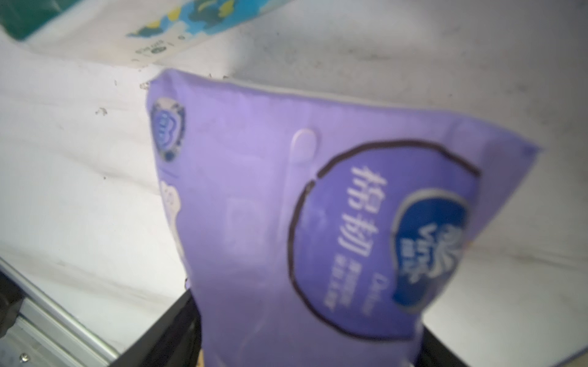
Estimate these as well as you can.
> Say the depth of pixel column 497, row 343. In cm, please. A rough figure will do. Answer in a sentence.
Pixel column 497, row 343 has a depth from the camera of 12 centimeters.
> Estimate the camera's range to pixel column 118, row 264. In cm, please. A rough figure will do. Answer in a sentence.
Measured from the camera, pixel column 118, row 264 is 15 centimeters away.
> Estimate, in the real 3D scene, the distance from pixel column 118, row 264 to pixel column 98, row 140. In cm, please. A rough figure will do. Answer in a sentence.
The real-world distance between pixel column 118, row 264 and pixel column 98, row 140 is approximately 8 centimeters.
> How much distance separates the camera from pixel column 62, row 35 (cm)? A rough figure will do. Answer in a sentence.
The camera's distance to pixel column 62, row 35 comes out to 6 centimeters.
> How far is it from pixel column 199, row 313 over to pixel column 497, row 343 (cm)? A rough figure will do. Answer in a sentence.
A straight line from pixel column 199, row 313 to pixel column 497, row 343 would be 16 centimeters long.
> How far into the scene is pixel column 515, row 60, counting from the camera (cm)? A rough figure will do. Answer in a sentence.
From the lens, pixel column 515, row 60 is about 8 centimeters away.
